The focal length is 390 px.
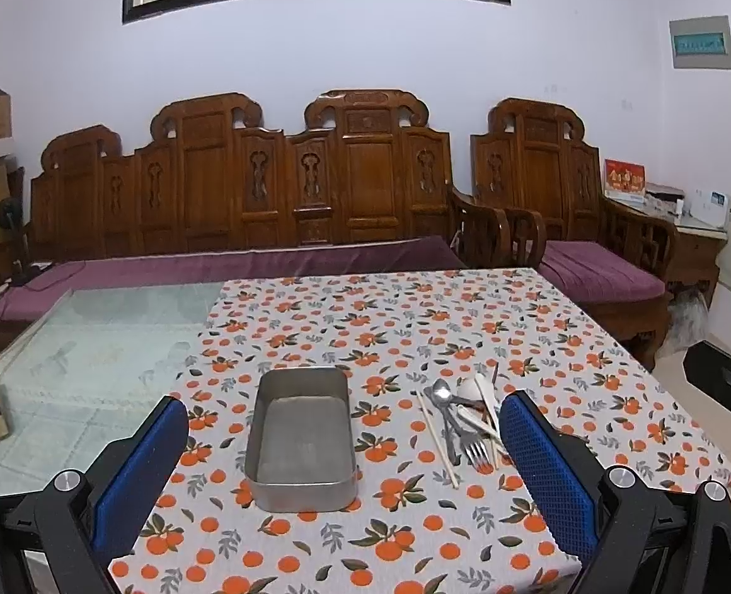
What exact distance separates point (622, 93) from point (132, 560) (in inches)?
96.30

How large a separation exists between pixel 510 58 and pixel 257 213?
136.5cm

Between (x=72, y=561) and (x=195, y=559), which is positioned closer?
(x=72, y=561)

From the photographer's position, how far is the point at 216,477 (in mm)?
417

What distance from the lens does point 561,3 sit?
1333 millimetres

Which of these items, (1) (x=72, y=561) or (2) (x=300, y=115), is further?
(2) (x=300, y=115)

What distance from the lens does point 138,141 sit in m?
1.476

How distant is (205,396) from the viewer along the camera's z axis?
55.9 centimetres

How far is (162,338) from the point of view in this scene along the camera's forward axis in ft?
2.343

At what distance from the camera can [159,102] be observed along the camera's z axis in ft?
4.654

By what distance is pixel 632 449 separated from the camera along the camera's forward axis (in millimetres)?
426

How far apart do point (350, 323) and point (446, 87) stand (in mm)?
1279

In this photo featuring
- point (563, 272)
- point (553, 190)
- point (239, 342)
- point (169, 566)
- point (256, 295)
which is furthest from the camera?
point (553, 190)

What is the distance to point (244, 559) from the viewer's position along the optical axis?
0.318 meters

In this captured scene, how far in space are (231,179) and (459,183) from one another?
100.7 cm

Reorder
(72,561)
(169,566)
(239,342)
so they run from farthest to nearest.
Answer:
(239,342) → (169,566) → (72,561)

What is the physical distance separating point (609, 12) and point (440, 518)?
2353 mm

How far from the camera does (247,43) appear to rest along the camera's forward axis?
1362mm

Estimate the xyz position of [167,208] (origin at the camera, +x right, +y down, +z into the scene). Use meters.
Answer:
(-0.871, -0.390, 1.521)

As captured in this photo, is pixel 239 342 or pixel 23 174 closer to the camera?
pixel 239 342

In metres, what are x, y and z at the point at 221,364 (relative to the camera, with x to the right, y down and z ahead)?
(-0.250, 0.119, 0.638)

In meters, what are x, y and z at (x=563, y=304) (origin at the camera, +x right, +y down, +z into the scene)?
(0.471, 0.021, 0.836)

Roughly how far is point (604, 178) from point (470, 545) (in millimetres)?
1901
